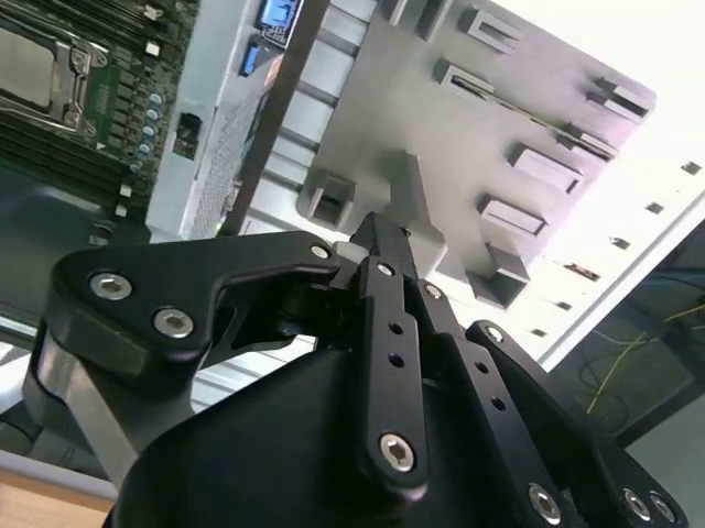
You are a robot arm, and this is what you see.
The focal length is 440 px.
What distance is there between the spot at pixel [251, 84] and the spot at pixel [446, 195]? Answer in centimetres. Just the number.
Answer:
19.4
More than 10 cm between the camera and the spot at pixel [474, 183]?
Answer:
Yes
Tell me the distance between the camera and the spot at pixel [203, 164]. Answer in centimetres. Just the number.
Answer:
19.9
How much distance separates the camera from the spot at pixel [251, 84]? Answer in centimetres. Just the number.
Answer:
23.1
